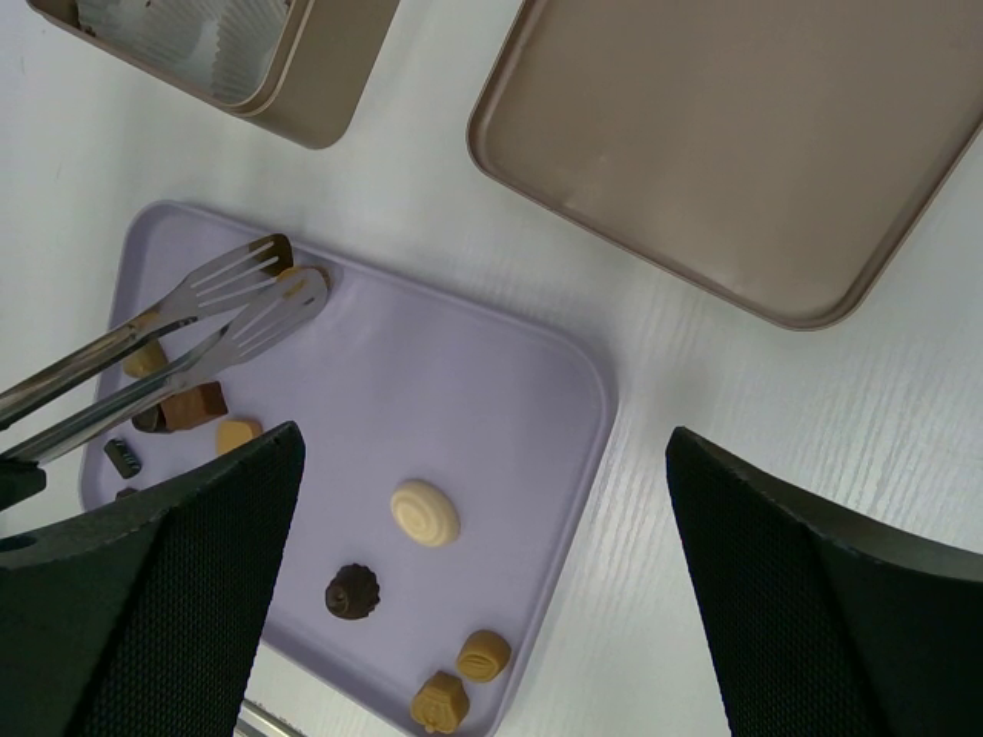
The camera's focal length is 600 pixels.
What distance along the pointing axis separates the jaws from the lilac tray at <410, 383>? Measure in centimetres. 10.8 cm
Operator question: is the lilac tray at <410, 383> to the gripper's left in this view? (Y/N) Y
